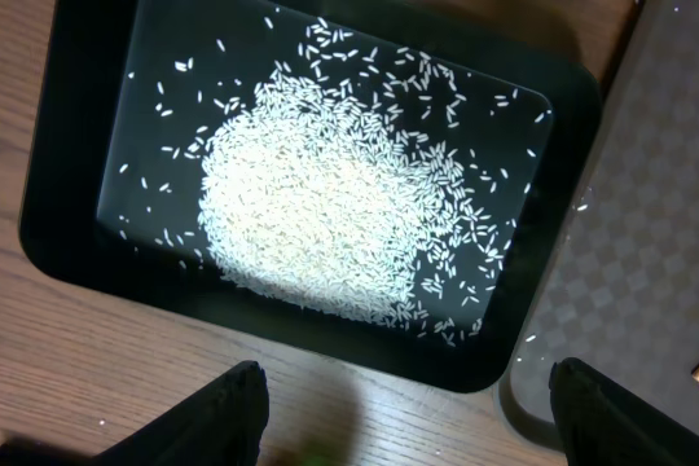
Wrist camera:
(1) Lateral shift needed to align the end effector with the black tray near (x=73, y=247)? Roughly is fine. Use a full sentence.
Solution: The lateral shift required before the jaws line up with the black tray is 19 cm to the left.
(2) How far in front of the end effector tip, along its axis, is the black tray? Roughly is fine. Use a full sentence.
Solution: To be level with the black tray, the gripper must still advance 14 cm.
